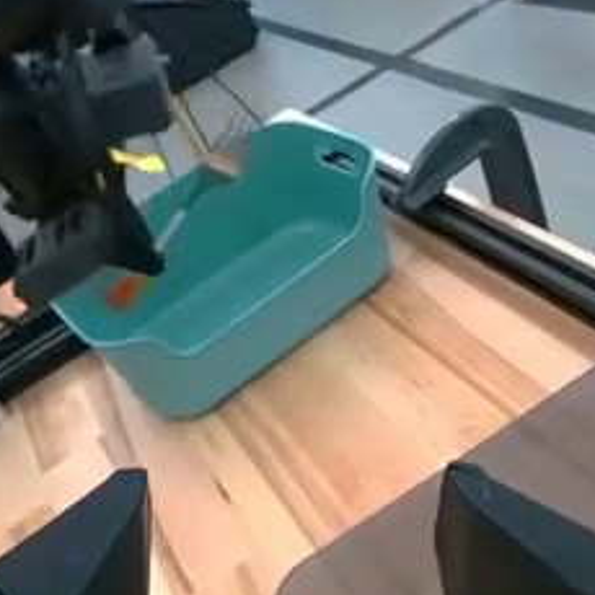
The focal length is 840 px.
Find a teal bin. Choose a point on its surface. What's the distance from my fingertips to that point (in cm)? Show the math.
Where the fingertips would meet: at (306, 497), depth ≈ 10.9 cm
Teal bin: at (278, 254), depth ≈ 59.7 cm
Ahead = object depth - fingertip depth = 59.7 - 10.9 = 48.8 cm
Right of the fingertips ≈ 2.7 cm
Down from the fingertips ≈ -8.9 cm
Straight-line distance = √(ahead² + right² + down²) = √(48.8² + 2.7² + (-8.9)²) = 49.7 cm
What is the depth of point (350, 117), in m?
2.61
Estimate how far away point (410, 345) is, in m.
0.47
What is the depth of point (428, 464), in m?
0.40
